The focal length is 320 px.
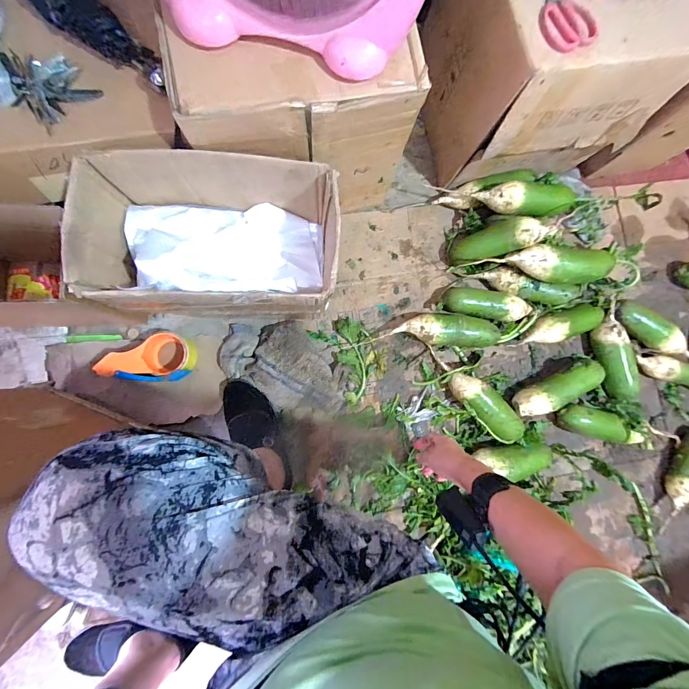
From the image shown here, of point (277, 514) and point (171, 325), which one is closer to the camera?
point (277, 514)

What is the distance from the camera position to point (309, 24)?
370mm

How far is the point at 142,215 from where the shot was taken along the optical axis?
1.646ft

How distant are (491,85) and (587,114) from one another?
0.172 m

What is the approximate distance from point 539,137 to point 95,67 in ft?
2.303

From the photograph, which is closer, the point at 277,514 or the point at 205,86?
the point at 277,514

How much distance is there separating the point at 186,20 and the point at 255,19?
80mm

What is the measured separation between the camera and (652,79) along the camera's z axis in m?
0.490

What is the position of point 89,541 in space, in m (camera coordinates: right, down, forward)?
(-0.175, 0.136, 0.220)

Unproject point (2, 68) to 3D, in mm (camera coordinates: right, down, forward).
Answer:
(-440, -355, 412)

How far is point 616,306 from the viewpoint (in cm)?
70.3

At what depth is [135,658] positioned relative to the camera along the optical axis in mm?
491

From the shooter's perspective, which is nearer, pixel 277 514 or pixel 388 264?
pixel 277 514

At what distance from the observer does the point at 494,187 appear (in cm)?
65.2

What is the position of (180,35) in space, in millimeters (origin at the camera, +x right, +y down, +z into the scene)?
(-198, -372, 385)

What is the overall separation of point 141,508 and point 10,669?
0.739 meters

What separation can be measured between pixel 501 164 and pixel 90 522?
33.05 inches

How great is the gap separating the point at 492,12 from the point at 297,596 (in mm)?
787

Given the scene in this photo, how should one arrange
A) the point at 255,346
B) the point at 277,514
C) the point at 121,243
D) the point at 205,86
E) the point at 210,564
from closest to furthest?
the point at 210,564 < the point at 277,514 < the point at 205,86 < the point at 121,243 < the point at 255,346

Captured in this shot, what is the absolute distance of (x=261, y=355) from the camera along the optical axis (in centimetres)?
61.4

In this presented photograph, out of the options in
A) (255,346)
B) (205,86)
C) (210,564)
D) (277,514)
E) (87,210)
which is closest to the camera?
(210,564)

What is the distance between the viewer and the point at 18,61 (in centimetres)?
41.1

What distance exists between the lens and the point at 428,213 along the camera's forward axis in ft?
2.405
